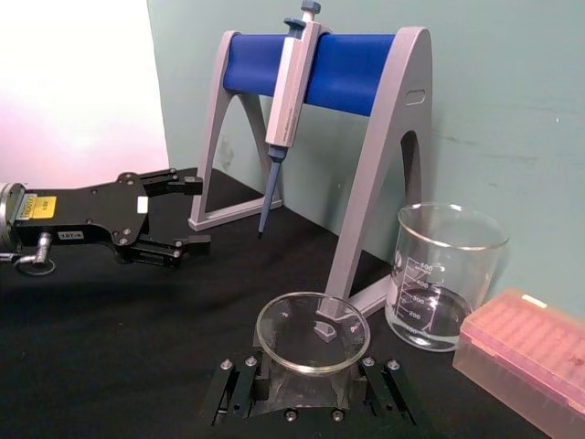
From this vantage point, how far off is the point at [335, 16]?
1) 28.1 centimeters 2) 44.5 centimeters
2
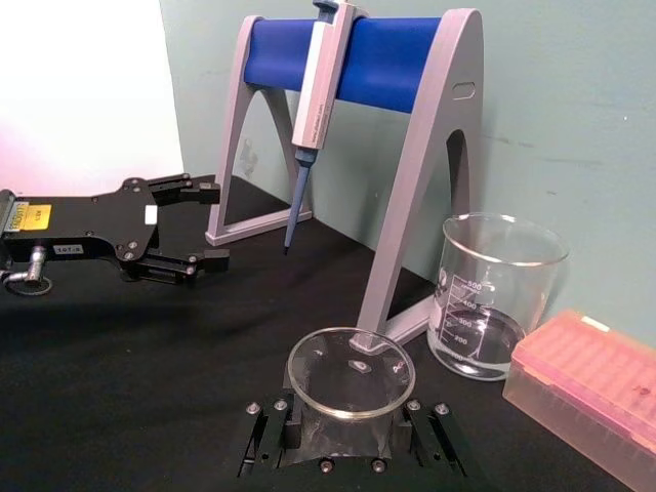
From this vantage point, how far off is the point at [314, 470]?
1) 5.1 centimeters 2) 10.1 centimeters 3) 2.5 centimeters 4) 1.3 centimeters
2
